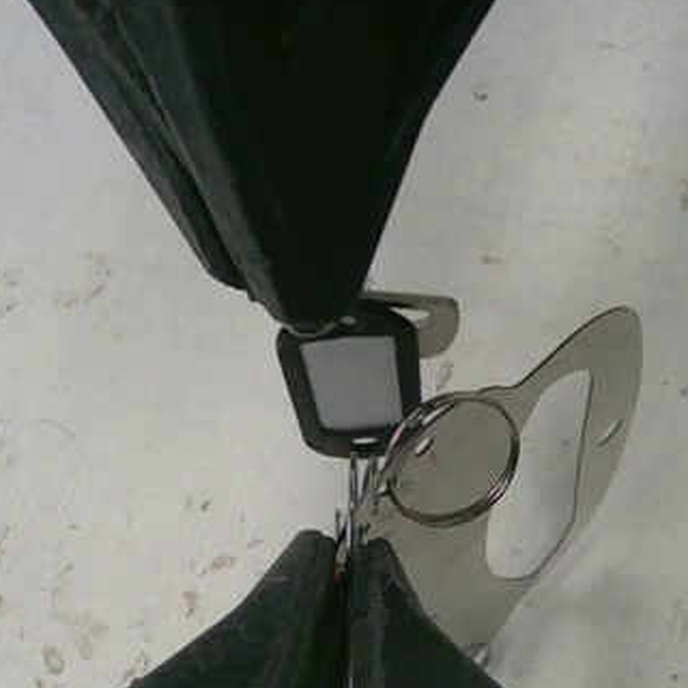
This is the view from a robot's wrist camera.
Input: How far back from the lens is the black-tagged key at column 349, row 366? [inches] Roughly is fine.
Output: 5 inches
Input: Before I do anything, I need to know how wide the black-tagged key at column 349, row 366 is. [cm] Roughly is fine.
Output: 2 centimeters
